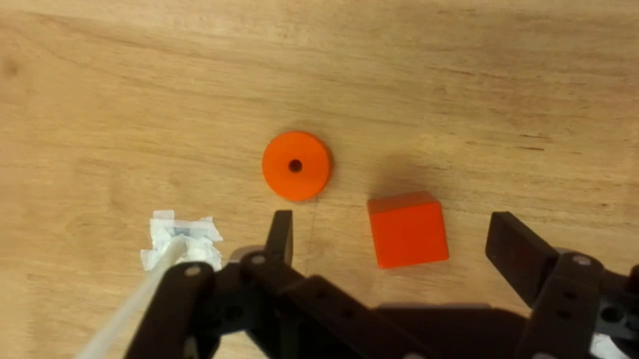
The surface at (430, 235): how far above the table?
Its height is 3.4 cm.
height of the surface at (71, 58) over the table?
Its height is 0.0 cm.
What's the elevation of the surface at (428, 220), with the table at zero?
Its height is 3.4 cm.
